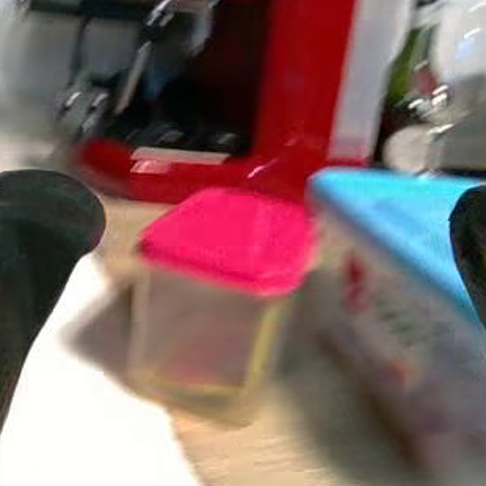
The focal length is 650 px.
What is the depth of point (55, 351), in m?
0.28
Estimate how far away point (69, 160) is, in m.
0.58
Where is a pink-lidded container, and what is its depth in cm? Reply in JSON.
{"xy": [229, 254], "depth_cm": 24.2}
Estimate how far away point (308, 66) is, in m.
0.50
